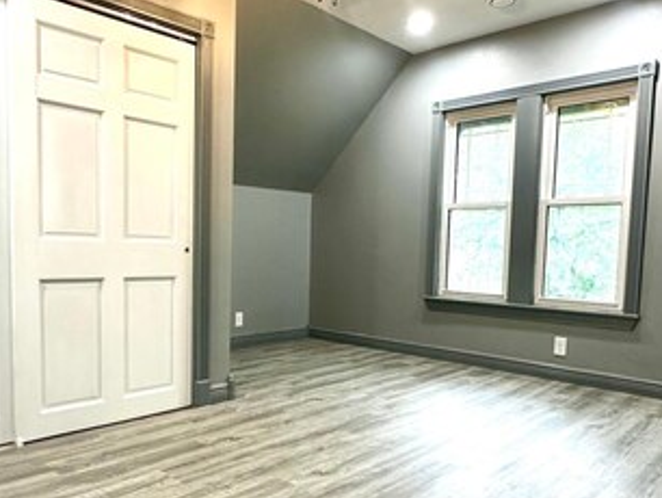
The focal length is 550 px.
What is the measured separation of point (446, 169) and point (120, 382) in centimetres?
312

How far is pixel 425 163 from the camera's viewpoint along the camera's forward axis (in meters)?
4.77

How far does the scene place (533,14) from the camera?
160 inches

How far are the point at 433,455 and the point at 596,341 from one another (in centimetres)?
196

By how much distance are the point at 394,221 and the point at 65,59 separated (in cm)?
309

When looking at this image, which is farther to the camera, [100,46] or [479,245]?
[479,245]

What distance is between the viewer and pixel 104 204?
2625 millimetres

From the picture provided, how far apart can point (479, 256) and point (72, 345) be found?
3.19m

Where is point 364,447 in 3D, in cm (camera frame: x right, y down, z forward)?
(15, 94, 252)

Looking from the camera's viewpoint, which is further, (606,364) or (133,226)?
(606,364)

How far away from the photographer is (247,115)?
440 cm

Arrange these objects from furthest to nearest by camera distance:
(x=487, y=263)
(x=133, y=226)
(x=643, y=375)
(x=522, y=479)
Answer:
1. (x=487, y=263)
2. (x=643, y=375)
3. (x=133, y=226)
4. (x=522, y=479)

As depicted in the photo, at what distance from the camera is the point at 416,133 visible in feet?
15.9

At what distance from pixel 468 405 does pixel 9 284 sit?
101 inches

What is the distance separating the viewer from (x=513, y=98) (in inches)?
169

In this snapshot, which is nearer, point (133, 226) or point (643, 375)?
point (133, 226)

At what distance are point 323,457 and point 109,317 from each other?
1.26 meters

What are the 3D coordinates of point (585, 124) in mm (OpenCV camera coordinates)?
(1766, -851, 4082)

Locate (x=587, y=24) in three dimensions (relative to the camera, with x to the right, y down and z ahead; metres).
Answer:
(1.70, -1.49, 3.97)

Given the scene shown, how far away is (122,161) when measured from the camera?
105 inches

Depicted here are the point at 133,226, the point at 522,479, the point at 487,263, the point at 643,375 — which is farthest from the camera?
the point at 487,263

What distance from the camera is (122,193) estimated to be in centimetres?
269

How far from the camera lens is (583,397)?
11.8 ft
